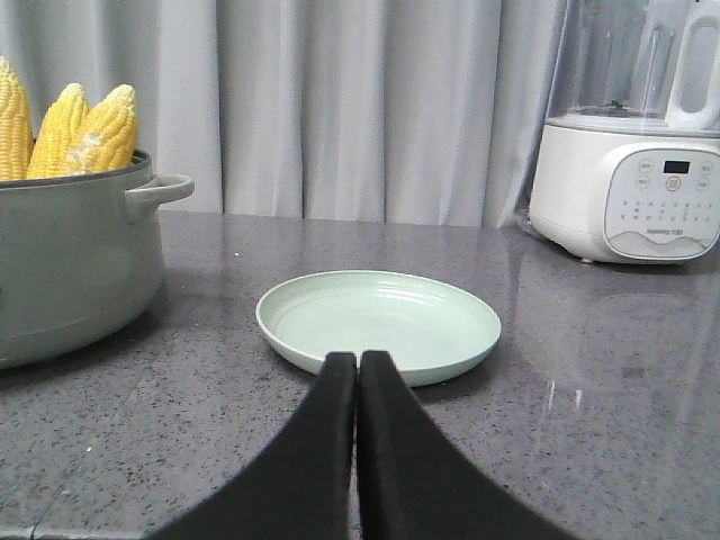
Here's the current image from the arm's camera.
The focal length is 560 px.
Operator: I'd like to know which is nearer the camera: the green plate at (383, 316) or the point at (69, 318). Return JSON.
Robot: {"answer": "point at (69, 318)"}
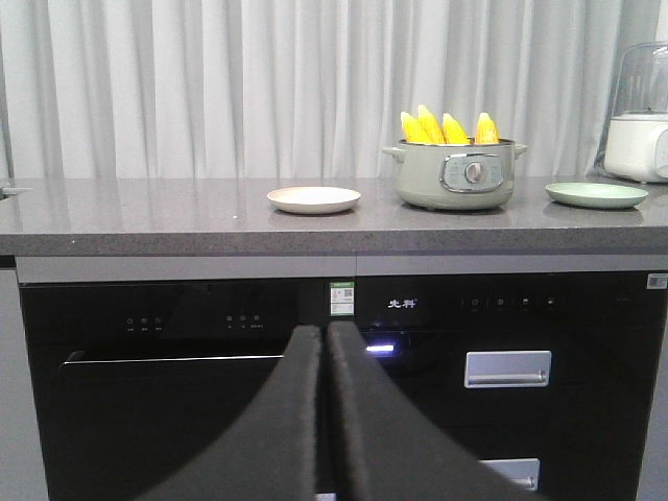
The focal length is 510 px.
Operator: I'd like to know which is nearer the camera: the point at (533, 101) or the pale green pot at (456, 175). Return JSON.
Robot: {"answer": "pale green pot at (456, 175)"}
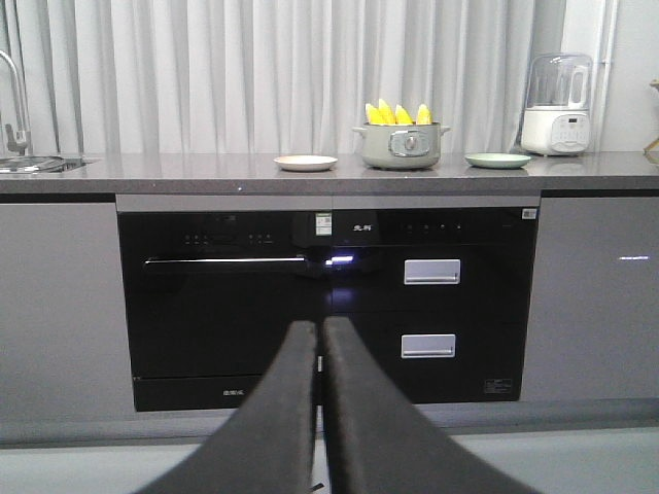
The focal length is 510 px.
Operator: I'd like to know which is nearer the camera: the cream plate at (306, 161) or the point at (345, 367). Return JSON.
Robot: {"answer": "point at (345, 367)"}
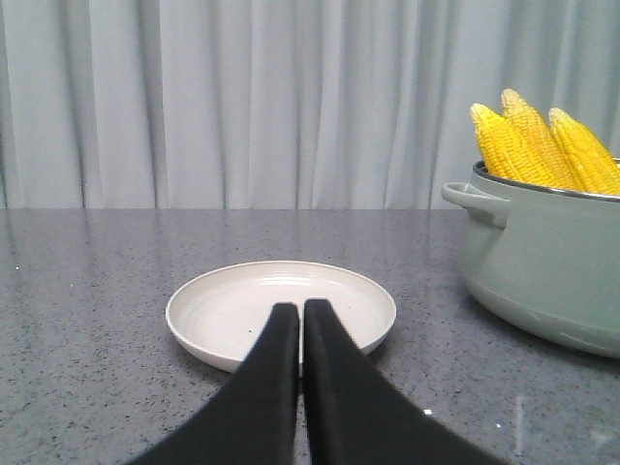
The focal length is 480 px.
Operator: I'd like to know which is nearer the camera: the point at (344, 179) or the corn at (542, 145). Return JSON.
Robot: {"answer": "corn at (542, 145)"}
